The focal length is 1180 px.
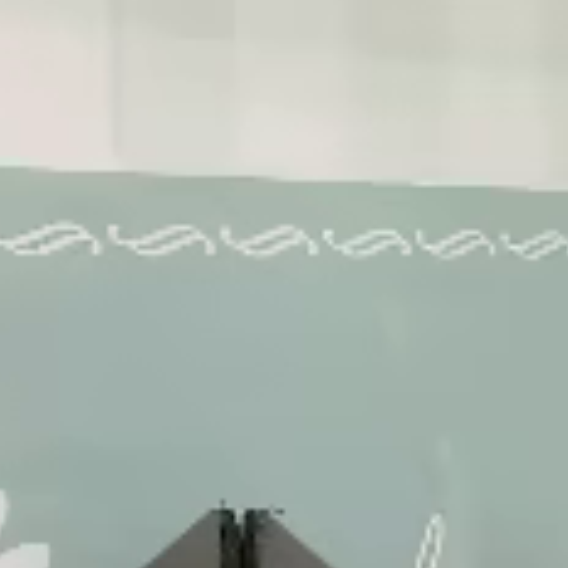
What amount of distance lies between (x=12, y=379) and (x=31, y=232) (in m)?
0.04

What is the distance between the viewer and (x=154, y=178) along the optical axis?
33.0 cm

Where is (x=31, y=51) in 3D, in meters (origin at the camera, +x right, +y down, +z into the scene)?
(-0.067, -0.061, 0.315)

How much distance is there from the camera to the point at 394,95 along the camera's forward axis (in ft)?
1.22

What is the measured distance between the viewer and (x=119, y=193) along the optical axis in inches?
12.80

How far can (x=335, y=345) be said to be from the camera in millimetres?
357

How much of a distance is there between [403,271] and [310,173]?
0.04 meters

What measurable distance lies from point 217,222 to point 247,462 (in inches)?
2.75

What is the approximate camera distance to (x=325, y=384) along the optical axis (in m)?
0.35

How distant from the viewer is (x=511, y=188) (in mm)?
395

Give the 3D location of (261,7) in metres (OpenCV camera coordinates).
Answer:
(-0.007, -0.081, 0.350)

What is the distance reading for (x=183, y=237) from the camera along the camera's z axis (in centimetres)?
33.4

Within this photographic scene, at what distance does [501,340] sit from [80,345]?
0.15 meters

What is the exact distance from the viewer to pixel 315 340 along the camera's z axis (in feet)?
1.16

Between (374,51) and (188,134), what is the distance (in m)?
0.07

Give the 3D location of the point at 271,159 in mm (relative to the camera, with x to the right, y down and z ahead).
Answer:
(-4, -37, 349)

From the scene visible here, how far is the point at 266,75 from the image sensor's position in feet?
1.15

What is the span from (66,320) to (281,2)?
4.56 inches
